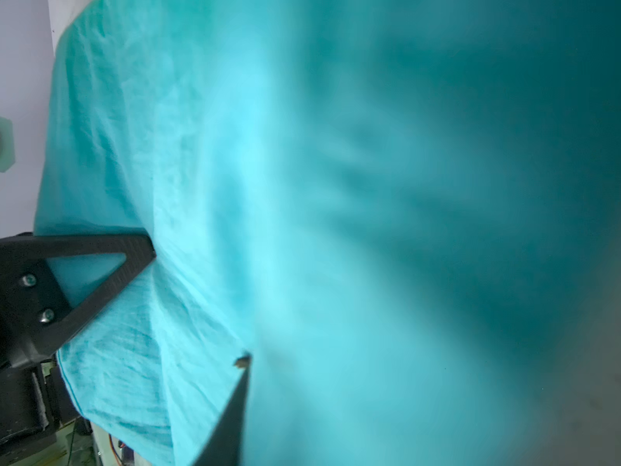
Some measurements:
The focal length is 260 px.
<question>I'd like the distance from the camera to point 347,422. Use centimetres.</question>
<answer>about 6.8cm</answer>
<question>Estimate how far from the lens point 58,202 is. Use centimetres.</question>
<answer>about 13.7cm</answer>
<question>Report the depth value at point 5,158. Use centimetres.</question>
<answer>about 14.5cm</answer>
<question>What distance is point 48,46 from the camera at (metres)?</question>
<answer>about 0.335m</answer>
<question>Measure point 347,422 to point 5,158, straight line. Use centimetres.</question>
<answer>about 23.1cm</answer>
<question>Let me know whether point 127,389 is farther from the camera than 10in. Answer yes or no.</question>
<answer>no</answer>
